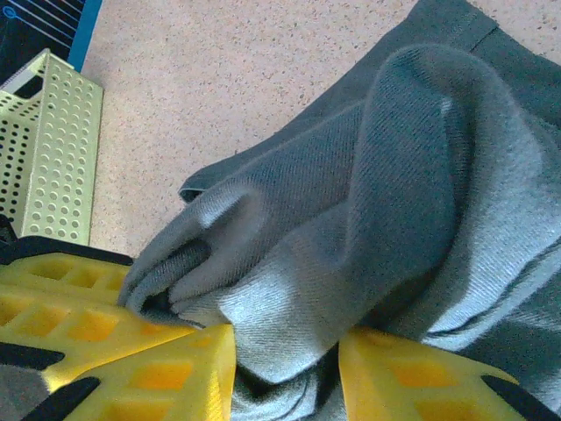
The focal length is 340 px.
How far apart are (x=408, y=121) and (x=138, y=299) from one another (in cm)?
8.7

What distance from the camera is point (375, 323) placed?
0.09m

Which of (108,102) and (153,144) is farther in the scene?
(108,102)

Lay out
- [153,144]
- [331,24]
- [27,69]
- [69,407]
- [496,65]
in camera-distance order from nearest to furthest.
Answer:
[69,407] → [496,65] → [331,24] → [153,144] → [27,69]

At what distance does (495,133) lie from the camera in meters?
0.08

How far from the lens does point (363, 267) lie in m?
0.08

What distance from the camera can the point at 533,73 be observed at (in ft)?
0.71

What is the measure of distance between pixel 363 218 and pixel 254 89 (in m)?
0.31

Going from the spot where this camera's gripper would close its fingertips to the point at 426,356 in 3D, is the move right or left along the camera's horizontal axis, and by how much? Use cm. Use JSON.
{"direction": "right", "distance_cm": 2.9}

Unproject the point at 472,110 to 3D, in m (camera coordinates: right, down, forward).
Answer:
(0.045, -0.025, 0.081)

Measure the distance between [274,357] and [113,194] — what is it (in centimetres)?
42.4

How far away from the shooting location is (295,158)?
0.311 feet

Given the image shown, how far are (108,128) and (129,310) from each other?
0.47 m

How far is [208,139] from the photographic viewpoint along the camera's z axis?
37.5cm

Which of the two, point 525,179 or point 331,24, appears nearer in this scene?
point 525,179

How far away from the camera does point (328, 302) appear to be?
0.267ft

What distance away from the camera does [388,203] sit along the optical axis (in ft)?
0.26

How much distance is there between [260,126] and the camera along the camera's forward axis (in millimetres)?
339

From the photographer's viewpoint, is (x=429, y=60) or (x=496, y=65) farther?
(x=496, y=65)

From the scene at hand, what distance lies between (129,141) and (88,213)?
11.1cm

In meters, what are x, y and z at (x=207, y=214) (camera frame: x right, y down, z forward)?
(-0.021, 0.000, 0.099)

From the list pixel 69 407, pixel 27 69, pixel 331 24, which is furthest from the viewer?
pixel 27 69

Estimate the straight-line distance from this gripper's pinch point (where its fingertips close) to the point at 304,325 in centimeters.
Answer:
1.2

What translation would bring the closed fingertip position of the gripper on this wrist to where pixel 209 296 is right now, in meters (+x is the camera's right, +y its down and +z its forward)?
(-0.021, -0.012, 0.001)

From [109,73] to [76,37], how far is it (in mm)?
198

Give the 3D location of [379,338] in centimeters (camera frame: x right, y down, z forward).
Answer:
(2.3, 2.9, 8.0)

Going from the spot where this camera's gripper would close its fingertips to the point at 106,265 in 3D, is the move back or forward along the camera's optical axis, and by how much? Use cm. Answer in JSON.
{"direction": "forward", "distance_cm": 2.4}
